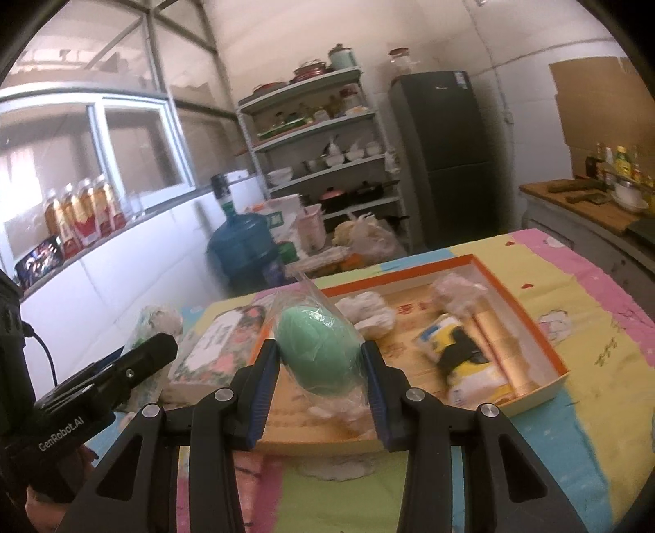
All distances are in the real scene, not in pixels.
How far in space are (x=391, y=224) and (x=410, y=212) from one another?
32.5cm

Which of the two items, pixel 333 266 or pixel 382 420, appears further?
pixel 333 266

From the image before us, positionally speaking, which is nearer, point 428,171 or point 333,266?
point 333,266

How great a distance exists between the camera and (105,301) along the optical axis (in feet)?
1.51

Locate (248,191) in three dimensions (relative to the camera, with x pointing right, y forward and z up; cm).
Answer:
(-49.2, 155.7, 59.0)

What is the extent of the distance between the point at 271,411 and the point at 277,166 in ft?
7.01

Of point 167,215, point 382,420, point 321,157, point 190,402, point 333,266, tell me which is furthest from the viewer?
point 321,157

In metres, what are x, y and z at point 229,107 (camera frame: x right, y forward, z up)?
(-0.812, 1.710, 1.507)

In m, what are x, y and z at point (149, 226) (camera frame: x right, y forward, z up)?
(-0.562, 0.670, 0.176)

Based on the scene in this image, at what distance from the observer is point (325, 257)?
1.00 m

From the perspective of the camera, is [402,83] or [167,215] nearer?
[167,215]

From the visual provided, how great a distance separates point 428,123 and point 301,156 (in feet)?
3.54

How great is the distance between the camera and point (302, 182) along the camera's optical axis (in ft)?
6.51

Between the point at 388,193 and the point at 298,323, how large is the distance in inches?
77.40

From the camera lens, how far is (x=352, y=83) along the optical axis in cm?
163.3

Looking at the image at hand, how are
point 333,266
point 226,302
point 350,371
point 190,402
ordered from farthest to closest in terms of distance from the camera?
1. point 333,266
2. point 226,302
3. point 190,402
4. point 350,371

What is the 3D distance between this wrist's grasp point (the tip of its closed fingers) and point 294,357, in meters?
0.03

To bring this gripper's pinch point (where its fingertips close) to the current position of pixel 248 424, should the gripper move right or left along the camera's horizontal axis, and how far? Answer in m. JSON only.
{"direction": "left", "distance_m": 0.024}

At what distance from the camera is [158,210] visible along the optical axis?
724 mm

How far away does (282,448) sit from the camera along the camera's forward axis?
168 millimetres

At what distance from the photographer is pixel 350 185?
1987 millimetres

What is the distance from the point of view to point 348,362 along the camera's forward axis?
103 millimetres

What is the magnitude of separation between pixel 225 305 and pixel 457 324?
44.2 cm

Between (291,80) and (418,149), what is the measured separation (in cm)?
109.9

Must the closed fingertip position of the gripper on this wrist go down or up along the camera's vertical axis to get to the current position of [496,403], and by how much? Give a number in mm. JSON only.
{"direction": "down", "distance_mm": 52}

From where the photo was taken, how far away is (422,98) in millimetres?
1258

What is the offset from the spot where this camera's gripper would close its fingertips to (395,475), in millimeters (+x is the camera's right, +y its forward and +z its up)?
(53, 10, -107)
